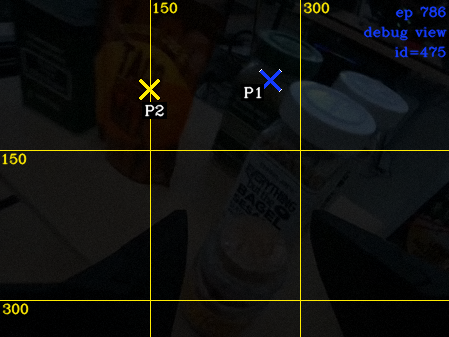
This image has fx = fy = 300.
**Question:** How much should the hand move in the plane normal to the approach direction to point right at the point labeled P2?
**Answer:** Move 0.051 m left and 0.038 m up.

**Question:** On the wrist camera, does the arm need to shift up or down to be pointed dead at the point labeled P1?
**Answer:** The gripper should go up.

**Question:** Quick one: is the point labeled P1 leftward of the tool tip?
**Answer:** No

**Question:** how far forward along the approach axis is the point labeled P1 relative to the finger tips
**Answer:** Still 0.103 m.

